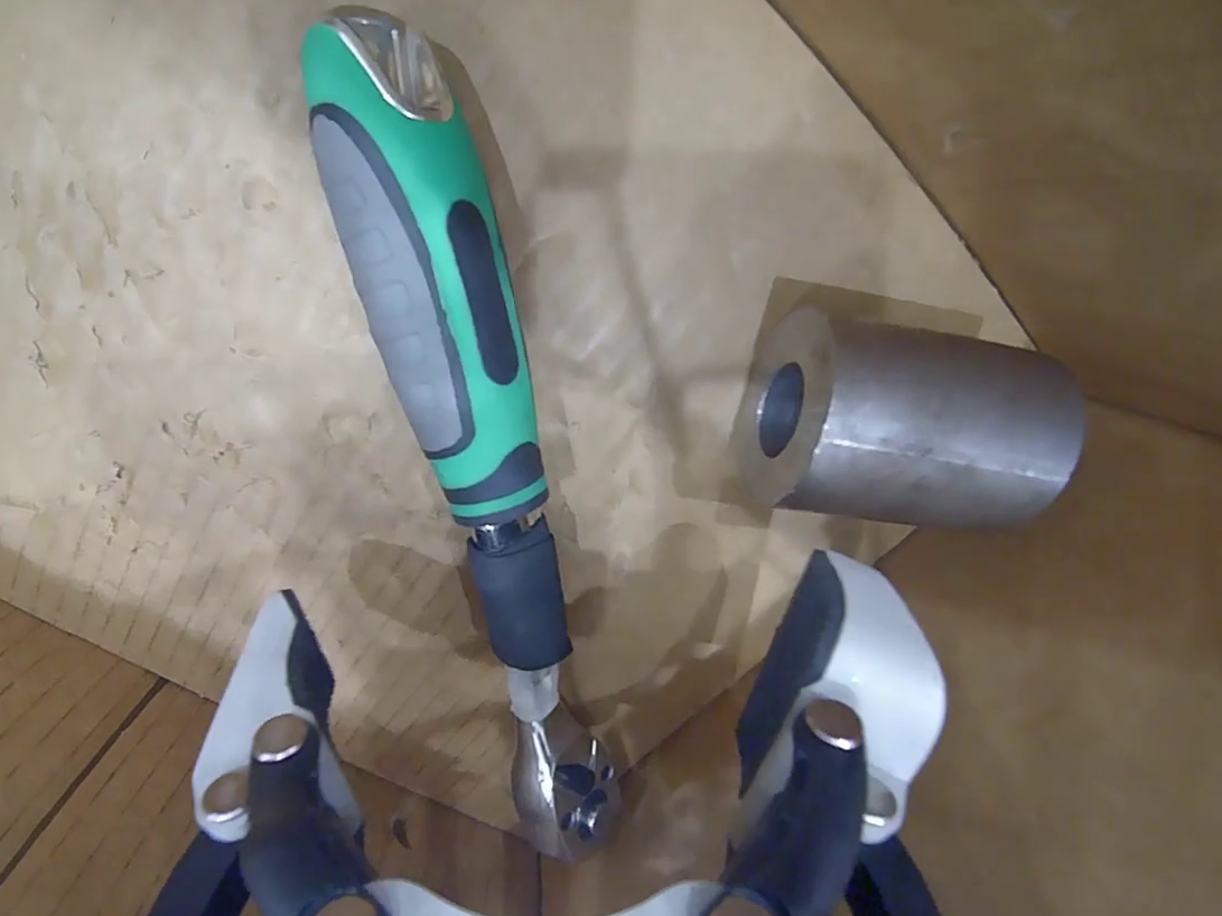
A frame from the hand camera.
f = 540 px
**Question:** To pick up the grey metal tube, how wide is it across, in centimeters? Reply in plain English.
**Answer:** roughly 3.8 cm

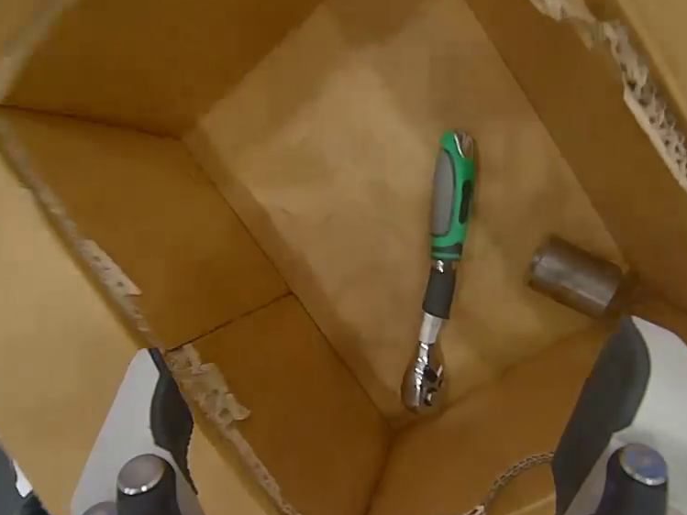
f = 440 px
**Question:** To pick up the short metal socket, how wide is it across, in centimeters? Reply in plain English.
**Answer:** roughly 3.7 cm

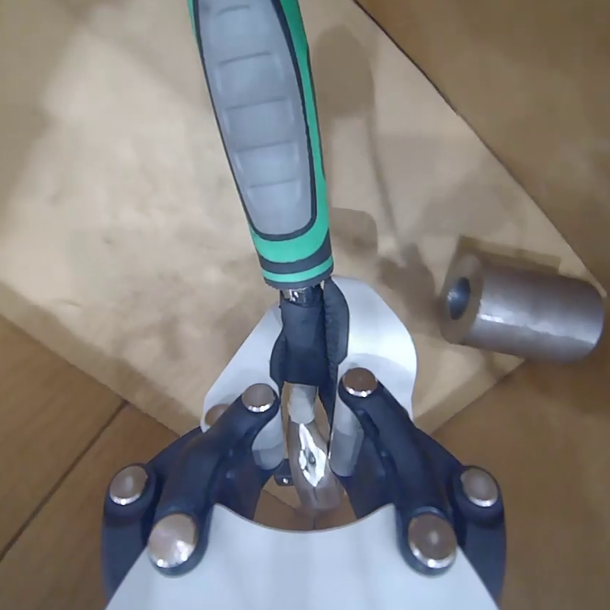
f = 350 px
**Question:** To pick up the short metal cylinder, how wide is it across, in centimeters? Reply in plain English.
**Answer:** roughly 3.5 cm

